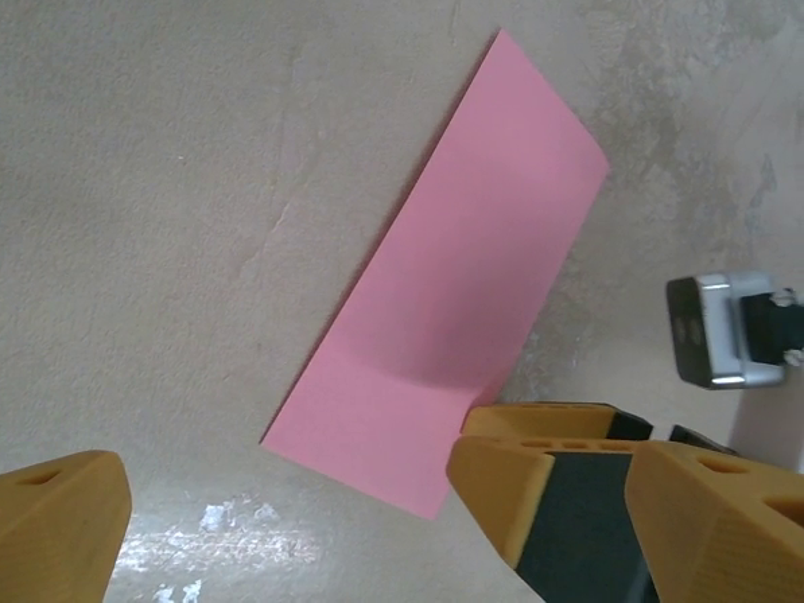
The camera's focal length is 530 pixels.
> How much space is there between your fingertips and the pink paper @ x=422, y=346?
The distance from the fingertips to the pink paper @ x=422, y=346 is 132 mm.
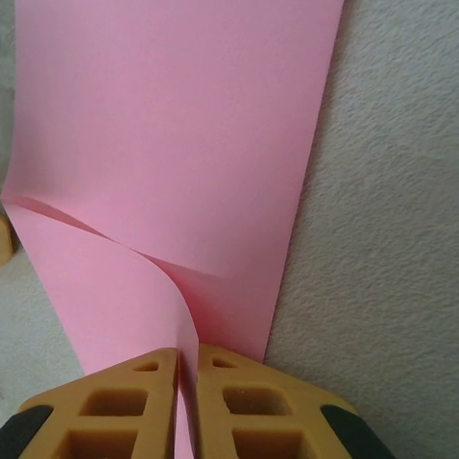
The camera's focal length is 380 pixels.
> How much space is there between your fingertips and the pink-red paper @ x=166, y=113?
The distance from the fingertips to the pink-red paper @ x=166, y=113 is 60 mm.
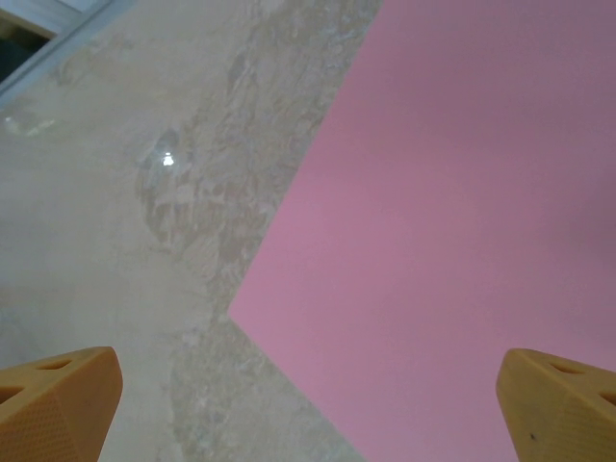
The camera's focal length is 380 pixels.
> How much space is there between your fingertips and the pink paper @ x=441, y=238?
The distance from the fingertips to the pink paper @ x=441, y=238 is 81 mm.
